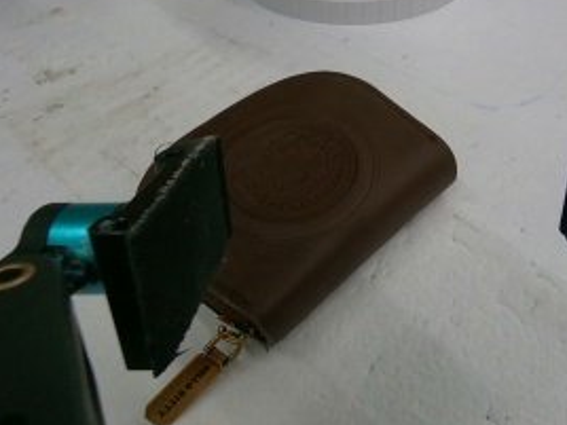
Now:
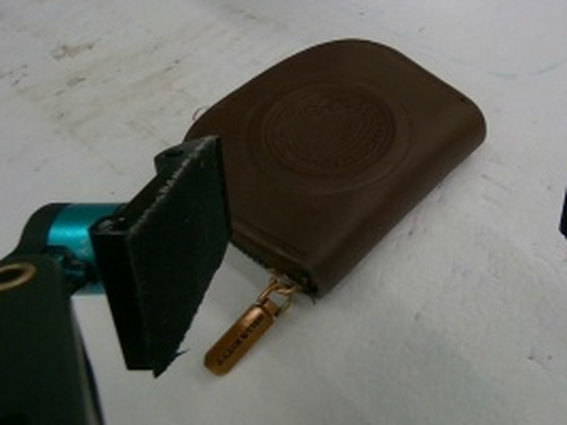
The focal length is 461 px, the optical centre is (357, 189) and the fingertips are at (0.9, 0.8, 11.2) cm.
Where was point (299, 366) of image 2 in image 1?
[245, 419]
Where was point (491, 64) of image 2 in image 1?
[473, 95]
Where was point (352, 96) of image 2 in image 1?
[317, 132]
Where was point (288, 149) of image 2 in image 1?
[247, 189]
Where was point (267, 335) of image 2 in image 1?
[214, 384]
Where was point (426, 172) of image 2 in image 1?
[388, 215]
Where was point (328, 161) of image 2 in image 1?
[286, 204]
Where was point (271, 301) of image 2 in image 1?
[218, 350]
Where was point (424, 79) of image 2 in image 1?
[393, 115]
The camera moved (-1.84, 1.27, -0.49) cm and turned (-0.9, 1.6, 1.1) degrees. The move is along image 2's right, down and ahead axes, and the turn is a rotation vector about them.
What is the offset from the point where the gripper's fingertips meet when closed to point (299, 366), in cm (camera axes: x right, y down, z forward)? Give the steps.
In image 1: (245, 419)
Lens distortion: small
Without the rotation = (245, 419) rotated by (0.9, -1.6, -1.1) degrees = (237, 414)
Shift in x = 237 − 299 = -62 px
Pixels from centre = 237 − 357 = -120 px
Depth = (focal length × move right − pixels from centre × move ahead) ÷ shift = (461 × (-1.84) − (-120) × (-0.49)) ÷ (-62) = (-848.24 − 58.8) ÷ (-62) = -907.04 ÷ (-62) = 14.6 cm
Right of the camera = (x − centre x) × depth ÷ focal length = (299 − 357) × 14.6 ÷ 461 = -1.8 cm
Down from the camera = (y − centre y) × depth ÷ focal length = (366 − 189) × 14.6 ÷ 461 = 5.6 cm
Offset = (right, down, depth) − fingertips = (-1.8, 5.6, 14.6) − (0.9, 0.8, 11.2) = (-2.7, 4.8, 3.4) cm
Between the fingers? no
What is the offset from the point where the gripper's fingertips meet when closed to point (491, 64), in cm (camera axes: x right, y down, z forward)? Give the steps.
In image 1: (473, 95)
Lens distortion: small
Without the rotation = (473, 95) rotated by (0.9, -1.6, -1.1) degrees = (458, 86)
Shift in x = 458 − 491 = -33 px
Pixels from centre = 458 − 357 = 101 px
Depth = (focal length × move right − pixels from centre × move ahead) ÷ shift = (461 × (-1.84) − 101 × (-0.49)) ÷ (-33) = (-848.24 − (-49.49)) ÷ (-33) = -798.75 ÷ (-33) = 24.2 cm
Right of the camera = (x − centre x) × depth ÷ focal length = (491 − 357) × 24.2 ÷ 461 = 7.0 cm
Down from the camera = (y − centre y) × depth ÷ focal length = (64 − 189) × 24.2 ÷ 461 = -6.6 cm
Offset = (right, down, depth) − fingertips = (7.0, -6.6, 24.2) − (0.9, 0.8, 11.2) = (6.1, -7.4, 13.0) cm
Between the fingers? no
